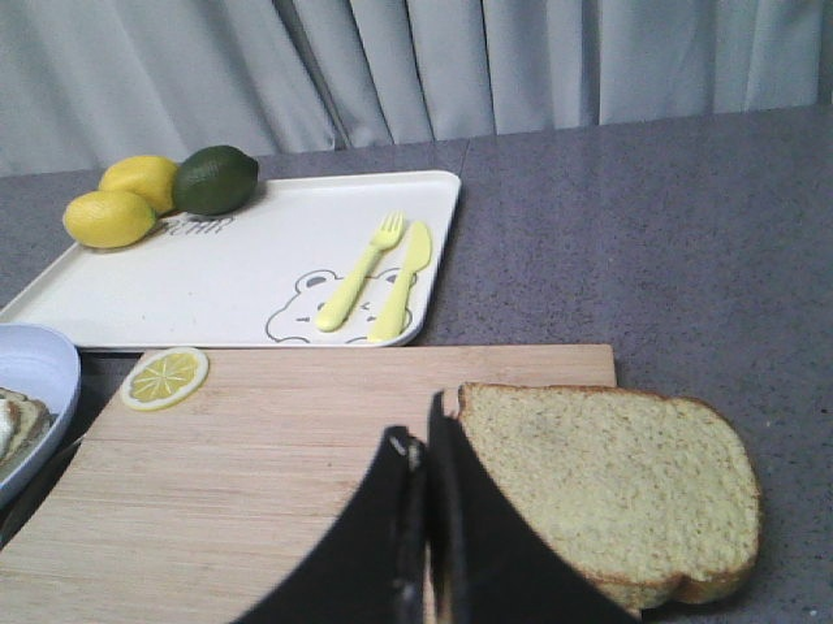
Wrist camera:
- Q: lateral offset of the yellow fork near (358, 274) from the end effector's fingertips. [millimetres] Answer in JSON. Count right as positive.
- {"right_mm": -49}
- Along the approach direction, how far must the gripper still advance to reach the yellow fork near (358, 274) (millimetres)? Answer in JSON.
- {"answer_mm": 393}
